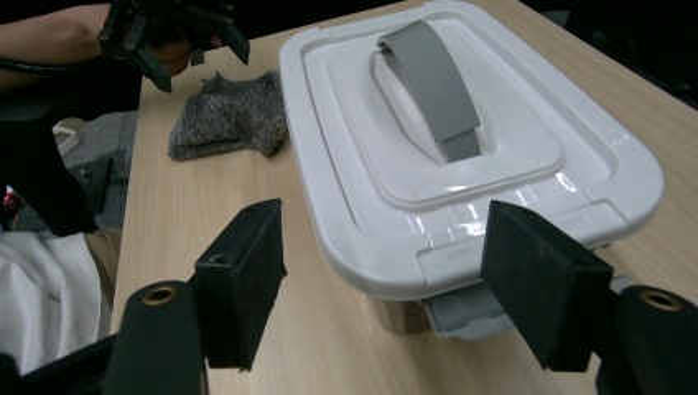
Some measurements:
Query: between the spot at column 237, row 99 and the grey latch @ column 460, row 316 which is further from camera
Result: The spot at column 237, row 99
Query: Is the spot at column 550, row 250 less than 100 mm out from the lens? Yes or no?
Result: Yes
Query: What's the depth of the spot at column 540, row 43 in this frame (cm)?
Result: 48.7 cm
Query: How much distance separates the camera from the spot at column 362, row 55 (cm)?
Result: 26.4 cm
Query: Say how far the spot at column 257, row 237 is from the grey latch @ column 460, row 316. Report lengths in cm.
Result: 11.8 cm
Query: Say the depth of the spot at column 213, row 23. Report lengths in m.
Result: 0.388 m
